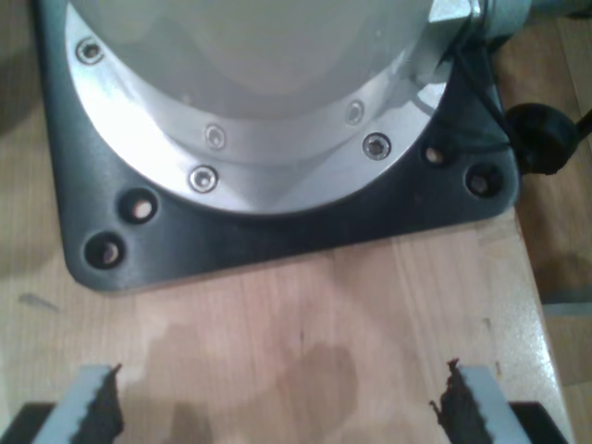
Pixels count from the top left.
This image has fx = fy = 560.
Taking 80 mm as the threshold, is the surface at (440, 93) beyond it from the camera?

yes

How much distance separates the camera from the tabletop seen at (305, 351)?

179 mm

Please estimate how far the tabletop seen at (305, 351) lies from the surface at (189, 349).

37 mm

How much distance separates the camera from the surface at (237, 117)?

143 mm

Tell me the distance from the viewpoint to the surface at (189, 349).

179 mm

